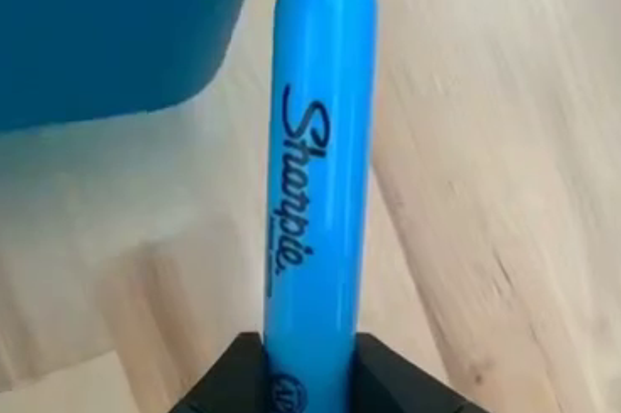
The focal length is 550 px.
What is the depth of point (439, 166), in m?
0.179
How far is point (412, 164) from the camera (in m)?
0.177
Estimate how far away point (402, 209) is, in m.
0.175
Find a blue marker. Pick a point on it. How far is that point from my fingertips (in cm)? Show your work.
Where the fingertips would meet: pixel (310, 363), depth ≈ 11.0 cm
Blue marker: pixel (309, 248), depth ≈ 8.7 cm
Forward = object depth − fingertip depth = 8.7 − 11.0 = -2.3 cm
Right of the fingertips ≈ -0.2 cm
Down from the fingertips ≈ -2.2 cm
Distance = √(forward² + right² + down²) = √((-2.3)² + (-0.2)² + (-2.2)²) = 3.2 cm
